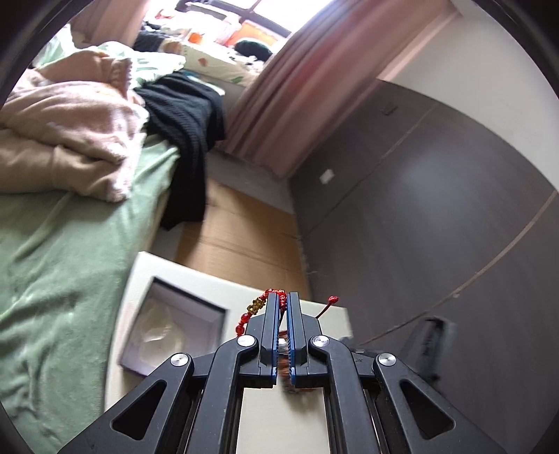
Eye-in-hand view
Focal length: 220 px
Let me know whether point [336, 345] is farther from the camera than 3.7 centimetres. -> Yes
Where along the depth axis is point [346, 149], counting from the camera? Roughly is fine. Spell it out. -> One hundred twenty-four centimetres
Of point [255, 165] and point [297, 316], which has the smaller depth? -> Point [297, 316]
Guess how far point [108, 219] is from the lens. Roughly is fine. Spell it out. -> Twenty-seven centimetres
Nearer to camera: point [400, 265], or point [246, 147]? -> Point [400, 265]
